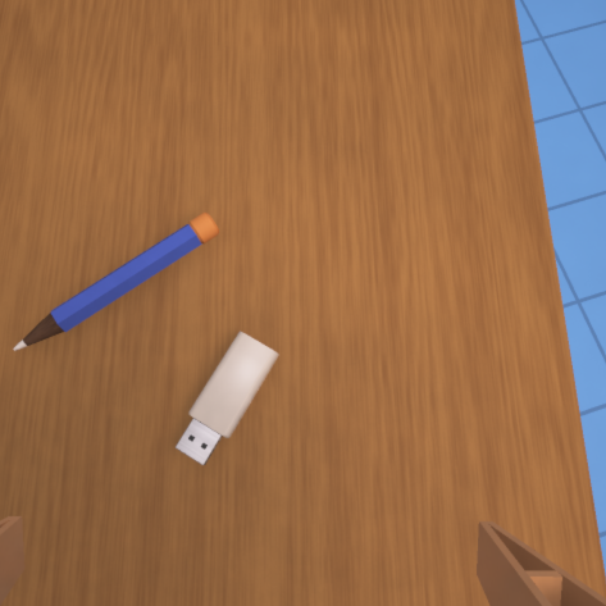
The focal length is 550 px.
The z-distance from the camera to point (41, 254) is nine inches.
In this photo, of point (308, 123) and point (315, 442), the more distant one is point (308, 123).
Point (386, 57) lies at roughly ten inches from the camera.
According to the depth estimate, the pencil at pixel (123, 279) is eight inches from the camera.
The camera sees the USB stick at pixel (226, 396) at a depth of eight inches.
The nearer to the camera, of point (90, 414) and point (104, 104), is point (90, 414).
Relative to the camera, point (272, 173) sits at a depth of nine inches.
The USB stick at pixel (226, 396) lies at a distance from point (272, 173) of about four inches.
